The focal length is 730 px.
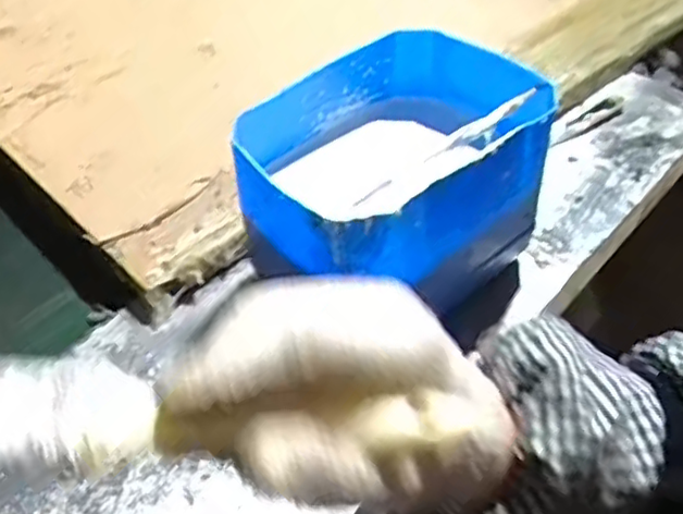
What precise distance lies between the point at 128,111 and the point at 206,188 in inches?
5.00

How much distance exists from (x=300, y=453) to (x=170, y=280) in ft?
1.013

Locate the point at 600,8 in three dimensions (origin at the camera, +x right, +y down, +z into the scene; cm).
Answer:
(20.0, -19.1, 56.1)

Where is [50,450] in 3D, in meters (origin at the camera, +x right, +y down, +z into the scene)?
(-0.084, 0.056, 0.211)

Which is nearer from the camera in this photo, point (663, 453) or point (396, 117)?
point (663, 453)

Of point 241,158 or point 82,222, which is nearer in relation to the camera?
point 241,158

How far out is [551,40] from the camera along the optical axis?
0.748 meters

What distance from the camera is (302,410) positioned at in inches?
8.37

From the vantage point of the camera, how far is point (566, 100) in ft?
2.139

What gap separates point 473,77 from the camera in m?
0.504

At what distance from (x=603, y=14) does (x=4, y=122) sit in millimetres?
491

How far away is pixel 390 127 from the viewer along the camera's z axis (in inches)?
21.20

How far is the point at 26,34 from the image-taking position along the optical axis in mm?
705

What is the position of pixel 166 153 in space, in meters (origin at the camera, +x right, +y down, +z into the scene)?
(-0.141, -0.084, 0.588)

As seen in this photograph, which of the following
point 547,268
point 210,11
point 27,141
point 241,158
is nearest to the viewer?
point 241,158

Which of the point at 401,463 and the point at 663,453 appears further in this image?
the point at 663,453

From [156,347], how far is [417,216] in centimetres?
20.3

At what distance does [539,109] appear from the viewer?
457 mm

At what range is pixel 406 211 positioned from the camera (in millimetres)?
384

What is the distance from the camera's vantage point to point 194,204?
1.788 ft

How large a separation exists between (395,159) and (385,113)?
0.037 meters

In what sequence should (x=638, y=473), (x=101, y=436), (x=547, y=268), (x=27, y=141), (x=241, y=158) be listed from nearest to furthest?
(x=101, y=436) → (x=638, y=473) → (x=241, y=158) → (x=547, y=268) → (x=27, y=141)

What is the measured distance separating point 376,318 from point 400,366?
0.126 feet
